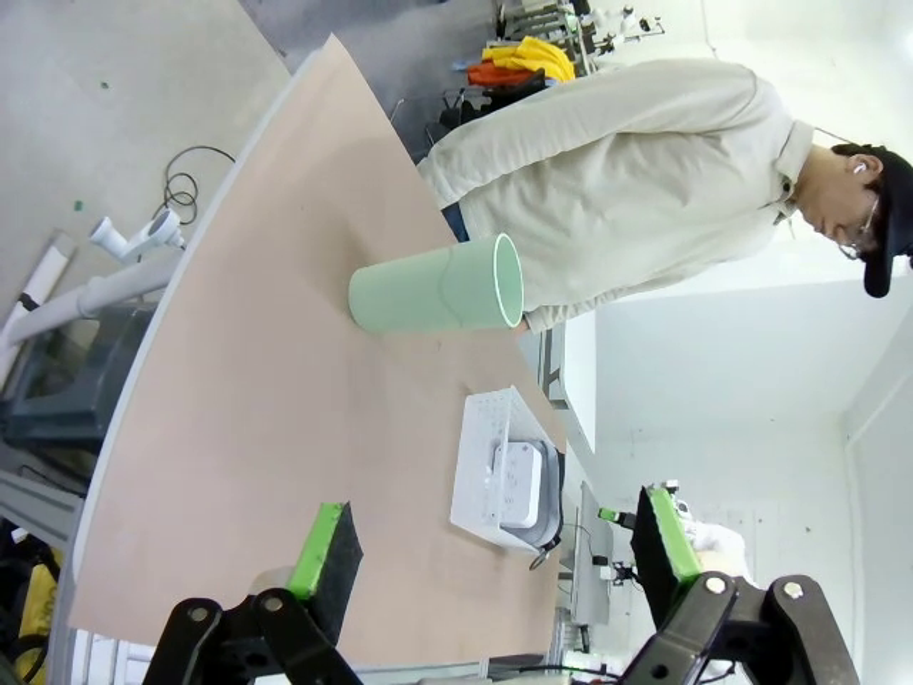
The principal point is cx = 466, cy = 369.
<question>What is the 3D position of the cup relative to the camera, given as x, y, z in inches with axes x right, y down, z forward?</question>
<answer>(-1.1, -2.9, 18.0)</answer>
